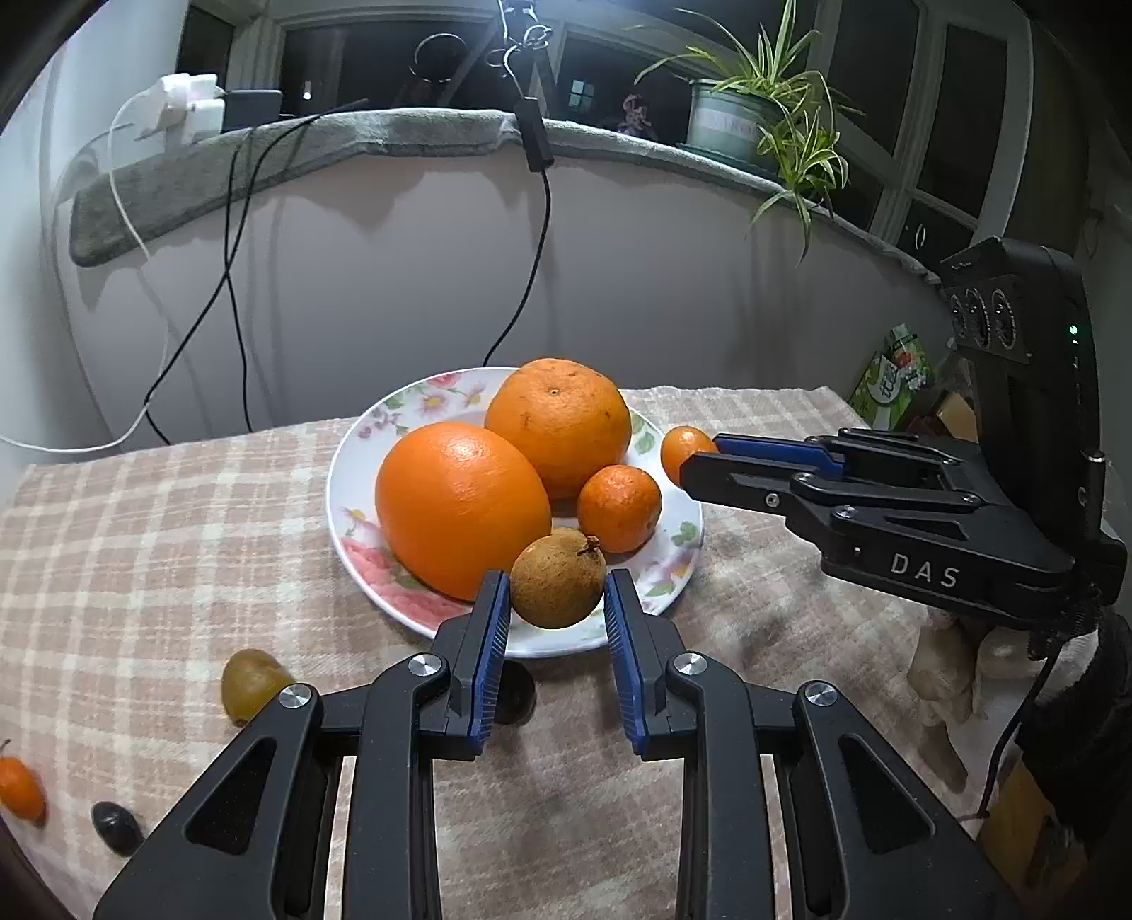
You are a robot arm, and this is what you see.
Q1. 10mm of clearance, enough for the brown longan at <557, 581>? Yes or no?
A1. no

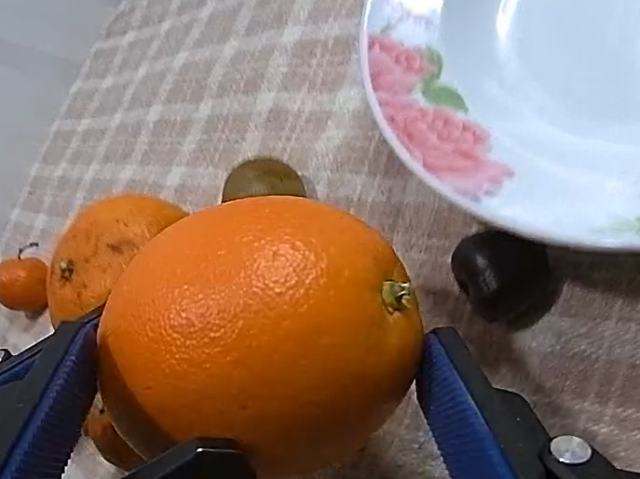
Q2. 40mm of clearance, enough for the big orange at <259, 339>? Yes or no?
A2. no

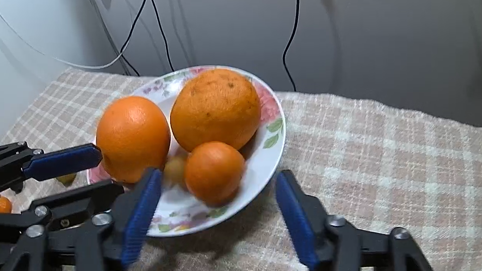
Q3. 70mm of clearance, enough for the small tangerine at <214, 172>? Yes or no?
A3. yes

